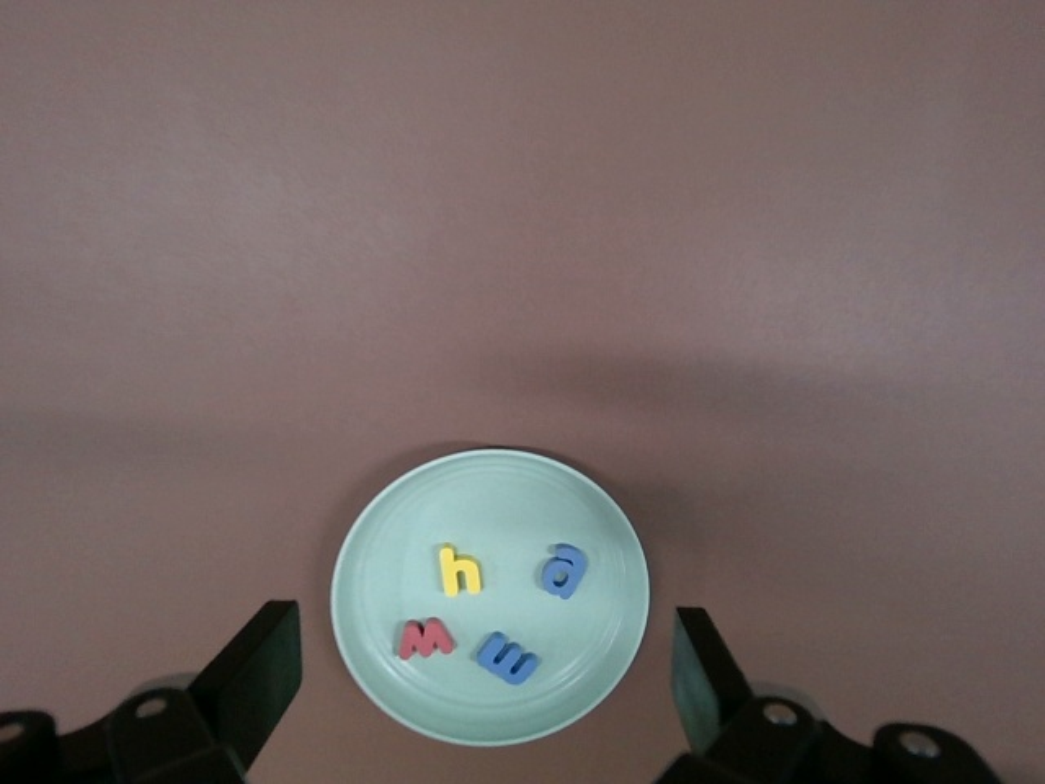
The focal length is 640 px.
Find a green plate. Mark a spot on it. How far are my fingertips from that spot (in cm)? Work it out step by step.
Where the fingertips would meet: at (487, 638), depth ≈ 16.4 cm
Green plate: at (502, 505), depth ≈ 41.1 cm
Forward = object depth − fingertip depth = 41.1 − 16.4 = 24.7 cm
Right of the fingertips ≈ -0.6 cm
Down from the fingertips ≈ 0.7 cm
Straight-line distance = √(forward² + right² + down²) = √(24.7² + (-0.6)² + 0.7²) = 24.7 cm
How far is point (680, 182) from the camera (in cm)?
39.4
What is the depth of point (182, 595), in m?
0.41
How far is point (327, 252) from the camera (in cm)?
38.2
